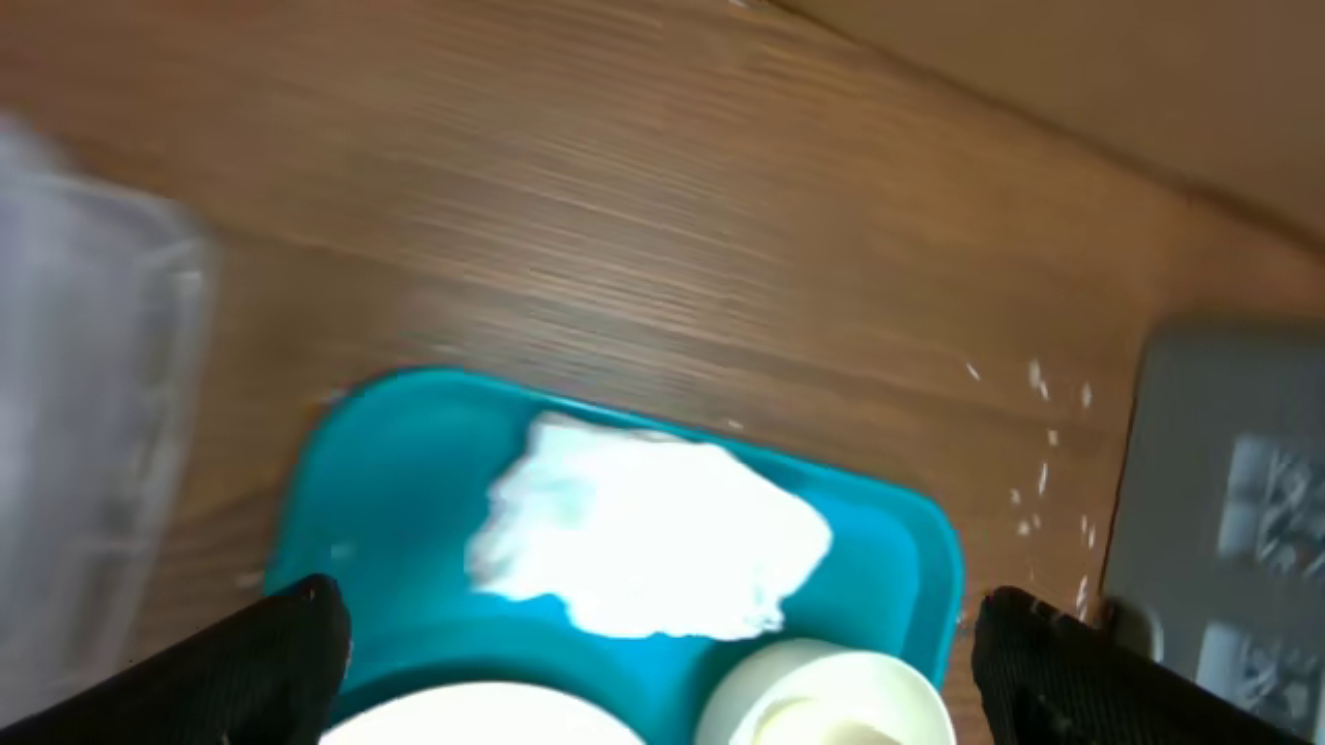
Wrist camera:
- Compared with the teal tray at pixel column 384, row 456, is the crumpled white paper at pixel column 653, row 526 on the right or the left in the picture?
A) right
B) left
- A
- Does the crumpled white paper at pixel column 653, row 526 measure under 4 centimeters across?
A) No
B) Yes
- A
